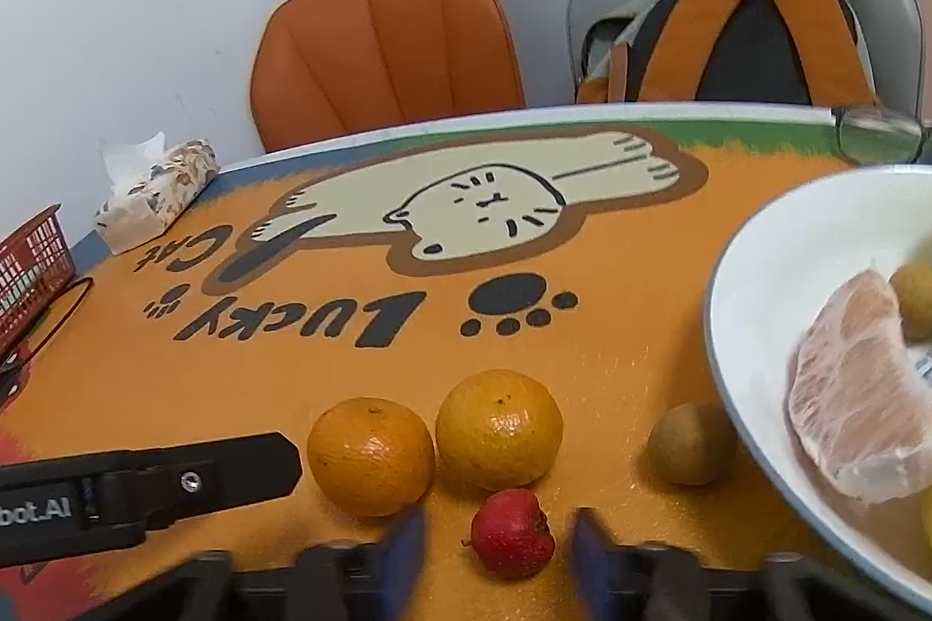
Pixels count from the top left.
1. Compare the depth of the small red fruit at (512, 533) and the red basket at (0, 288); which is closer to the camera? Reply in plain English.
Between the small red fruit at (512, 533) and the red basket at (0, 288), the one that comes first in depth is the small red fruit.
2. How far does the camera sit from the small brown fruit at (691, 442)? Reply in plain English.
The distance from the camera to the small brown fruit at (691, 442) is 165 mm.
3. Straight-line distance, the white plate at (731, 297) to the small red fruit at (512, 533)? Reply in plain English.
The small red fruit at (512, 533) lies at a distance from the white plate at (731, 297) of about 101 mm.
4. Determine whether the small red fruit at (512, 533) is wider than 50 mm.
no
